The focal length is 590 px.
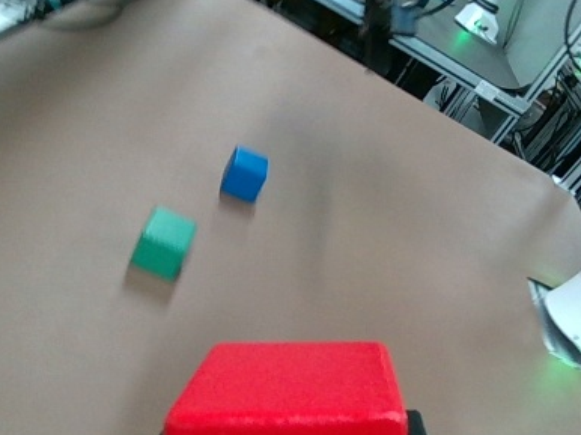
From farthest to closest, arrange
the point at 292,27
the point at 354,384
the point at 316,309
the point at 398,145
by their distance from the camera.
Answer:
the point at 292,27, the point at 398,145, the point at 316,309, the point at 354,384

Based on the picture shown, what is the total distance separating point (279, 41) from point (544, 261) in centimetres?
79.6

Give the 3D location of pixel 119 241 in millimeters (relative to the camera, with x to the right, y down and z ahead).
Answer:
(-190, 27, 668)

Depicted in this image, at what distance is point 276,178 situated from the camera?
927 millimetres

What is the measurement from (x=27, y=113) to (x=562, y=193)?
4.481 ft

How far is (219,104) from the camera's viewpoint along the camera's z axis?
1.028 meters

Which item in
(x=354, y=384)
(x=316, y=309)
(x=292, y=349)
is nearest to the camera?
(x=354, y=384)

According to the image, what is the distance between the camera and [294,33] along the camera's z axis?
151.1cm

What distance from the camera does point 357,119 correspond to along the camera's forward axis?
1272mm

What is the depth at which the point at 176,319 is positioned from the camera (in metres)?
0.621

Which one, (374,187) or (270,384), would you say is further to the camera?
(374,187)

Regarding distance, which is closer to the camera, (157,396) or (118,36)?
(157,396)

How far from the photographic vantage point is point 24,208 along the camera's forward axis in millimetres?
641

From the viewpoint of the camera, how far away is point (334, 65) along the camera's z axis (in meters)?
1.475

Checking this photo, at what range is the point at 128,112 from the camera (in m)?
0.878

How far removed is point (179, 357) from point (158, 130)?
0.405 meters

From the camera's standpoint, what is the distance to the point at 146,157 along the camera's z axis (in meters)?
0.815

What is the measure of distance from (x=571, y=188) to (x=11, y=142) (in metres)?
1.507

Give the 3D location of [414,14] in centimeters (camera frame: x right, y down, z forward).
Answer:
(13.8, -22.5, 63.7)

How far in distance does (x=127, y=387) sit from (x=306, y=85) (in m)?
0.893

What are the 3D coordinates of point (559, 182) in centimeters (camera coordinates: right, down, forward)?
(78.1, -10.1, 164.0)

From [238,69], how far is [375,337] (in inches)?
26.04

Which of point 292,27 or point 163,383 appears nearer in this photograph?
point 163,383
